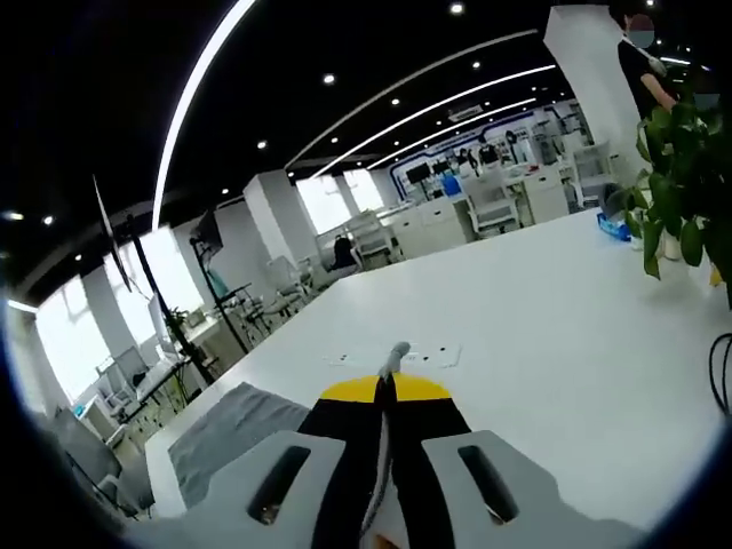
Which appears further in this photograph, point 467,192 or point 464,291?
point 467,192

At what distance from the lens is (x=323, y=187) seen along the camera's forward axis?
5.680 metres

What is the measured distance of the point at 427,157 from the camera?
5.726 metres

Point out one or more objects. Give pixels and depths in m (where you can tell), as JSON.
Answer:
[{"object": "towel", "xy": [243, 439], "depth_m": 0.321}, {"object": "green plant", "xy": [675, 172]}]

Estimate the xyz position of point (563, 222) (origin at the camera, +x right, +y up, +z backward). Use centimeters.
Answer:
(61.2, 14.5, -62.2)

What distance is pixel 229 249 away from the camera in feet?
14.325

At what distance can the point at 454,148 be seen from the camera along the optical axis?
538.8 centimetres

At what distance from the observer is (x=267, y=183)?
13.635 feet

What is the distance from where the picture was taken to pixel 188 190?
322.1 cm

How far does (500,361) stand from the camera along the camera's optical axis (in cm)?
30.2

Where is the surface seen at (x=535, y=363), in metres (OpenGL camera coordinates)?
(0.216, -0.134, -0.262)

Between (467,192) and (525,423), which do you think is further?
(467,192)

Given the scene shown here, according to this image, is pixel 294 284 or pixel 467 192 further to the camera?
pixel 294 284

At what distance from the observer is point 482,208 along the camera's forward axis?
2.296m

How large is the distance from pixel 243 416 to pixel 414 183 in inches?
226.60

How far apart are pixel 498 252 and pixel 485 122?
6395 mm

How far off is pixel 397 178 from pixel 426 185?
0.834 metres

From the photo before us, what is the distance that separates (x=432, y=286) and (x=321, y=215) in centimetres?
522.8
